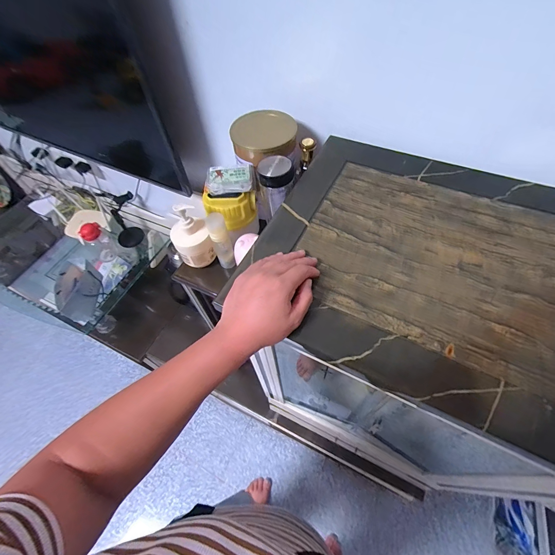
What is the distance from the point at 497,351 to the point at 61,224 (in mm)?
1747

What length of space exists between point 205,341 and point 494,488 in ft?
2.071

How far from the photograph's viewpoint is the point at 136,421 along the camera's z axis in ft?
1.085

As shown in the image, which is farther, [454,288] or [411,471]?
[411,471]

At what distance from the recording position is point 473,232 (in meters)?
0.461

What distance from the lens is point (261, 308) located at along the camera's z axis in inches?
14.02

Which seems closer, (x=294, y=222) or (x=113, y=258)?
(x=294, y=222)

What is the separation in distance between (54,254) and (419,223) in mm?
1684

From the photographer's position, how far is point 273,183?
526mm

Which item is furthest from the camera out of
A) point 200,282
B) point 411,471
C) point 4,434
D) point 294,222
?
point 4,434

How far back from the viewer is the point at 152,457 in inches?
13.63

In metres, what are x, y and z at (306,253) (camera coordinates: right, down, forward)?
(0.044, -0.037, 0.455)

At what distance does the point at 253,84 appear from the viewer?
2.603ft

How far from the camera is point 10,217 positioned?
1.442m

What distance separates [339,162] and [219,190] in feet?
0.752

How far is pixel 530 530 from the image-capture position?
39.03 inches

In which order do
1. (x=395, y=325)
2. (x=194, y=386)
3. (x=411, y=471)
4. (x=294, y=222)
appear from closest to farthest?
(x=194, y=386), (x=395, y=325), (x=294, y=222), (x=411, y=471)

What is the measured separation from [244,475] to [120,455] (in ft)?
3.673

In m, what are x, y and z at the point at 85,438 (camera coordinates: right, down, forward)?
(-0.201, 0.169, 0.316)

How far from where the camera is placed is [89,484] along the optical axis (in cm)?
30.8

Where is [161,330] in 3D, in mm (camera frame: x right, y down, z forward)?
(-531, 242, 1385)

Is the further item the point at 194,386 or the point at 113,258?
the point at 113,258

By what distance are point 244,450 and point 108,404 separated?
1.132 m
